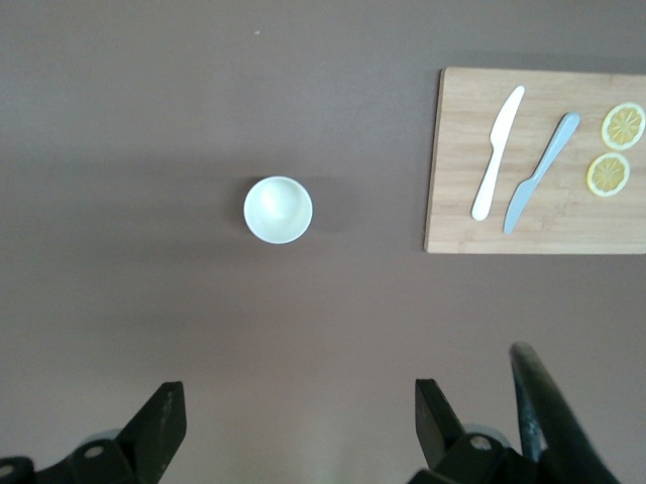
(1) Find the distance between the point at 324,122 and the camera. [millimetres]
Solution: ~493 mm
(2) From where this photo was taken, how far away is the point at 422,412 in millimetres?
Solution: ~138 mm
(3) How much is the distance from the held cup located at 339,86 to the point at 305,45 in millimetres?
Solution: I can't see the held cup here.
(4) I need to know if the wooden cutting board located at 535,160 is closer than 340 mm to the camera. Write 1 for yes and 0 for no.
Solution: 0
